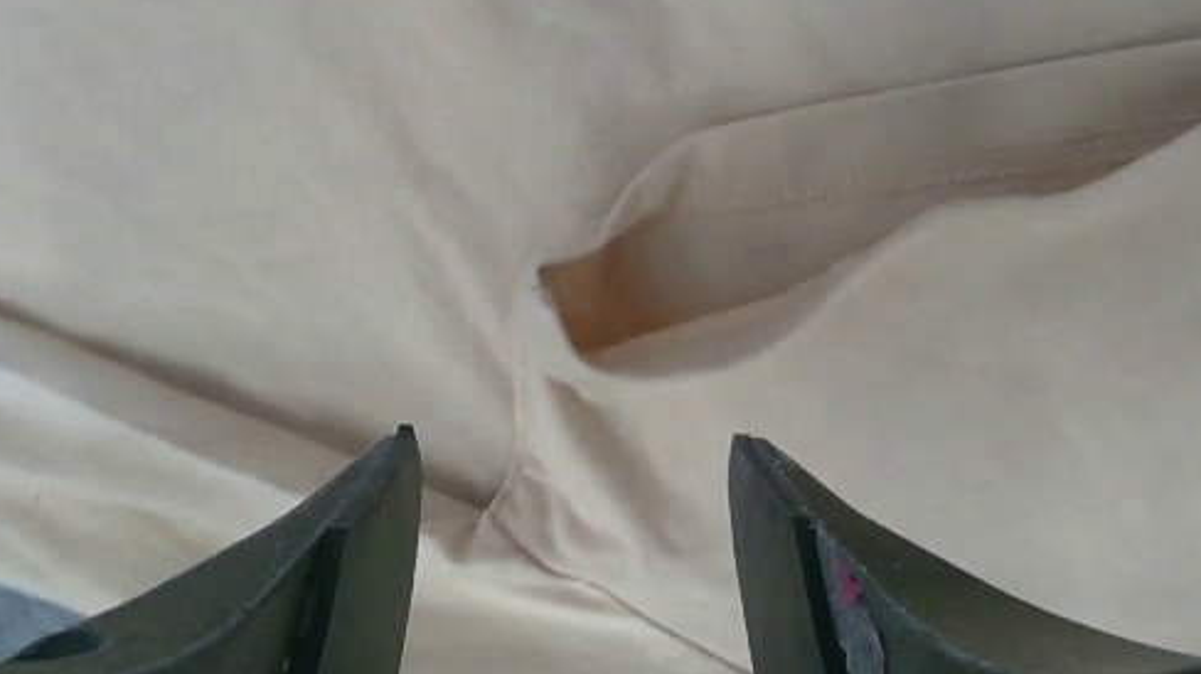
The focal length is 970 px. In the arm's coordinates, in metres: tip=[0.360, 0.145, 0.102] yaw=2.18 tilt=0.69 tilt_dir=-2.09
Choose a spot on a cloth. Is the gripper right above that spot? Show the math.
Cloth: at (291, 94)
Spot straight below the gripper: (701, 321)
Error right in the picture ~ -0.108 m
Error up in the picture ~ 0.053 m
Picture right, in the arm's axes = (cos(yaw), sin(yaw)) = (cos(2.18), sin(2.18)) = (-0.572, 0.820)
Picture up, in the arm's axes = (-sin(yaw), cos(yaw)) = (-0.820, -0.572)
Move = error right * picture right + error up * picture up = -0.108 * (-0.572, 0.820) + 0.053 * (-0.820, -0.572) = (0.018, -0.119) m
Goal = tip + move = (0.360, 0.145) + (0.018, -0.119) = (0.378, 0.026) m
Distance to move = sqrt(0.018**2 + (-0.119)**2) = 0.120 m
Lined up (within 0.02 m)? 0.120 >= 0.02, so no
